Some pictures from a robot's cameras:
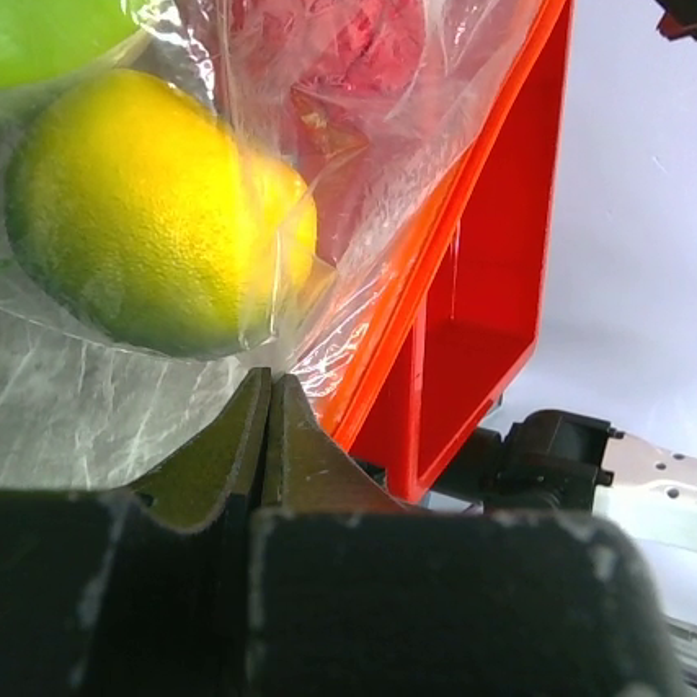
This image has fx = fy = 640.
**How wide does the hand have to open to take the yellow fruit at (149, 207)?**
0.060 m

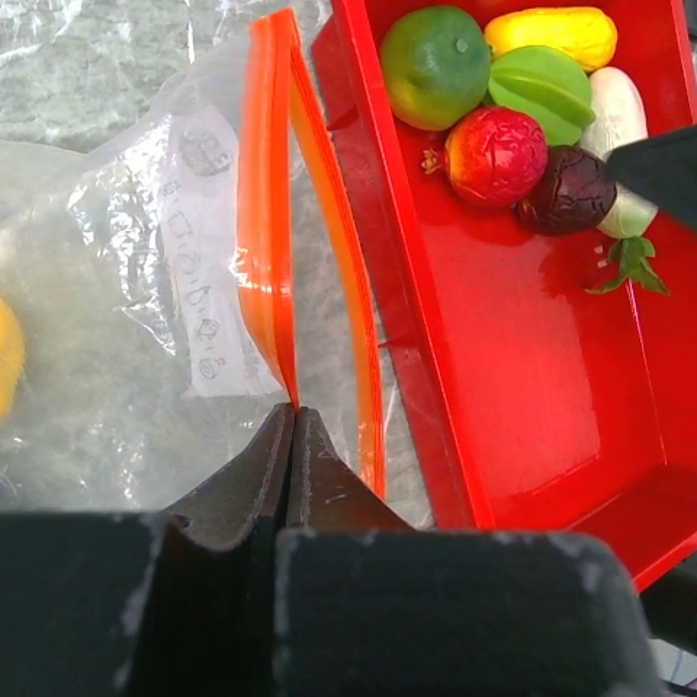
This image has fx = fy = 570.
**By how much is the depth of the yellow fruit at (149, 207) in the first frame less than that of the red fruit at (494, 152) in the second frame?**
0.240 m

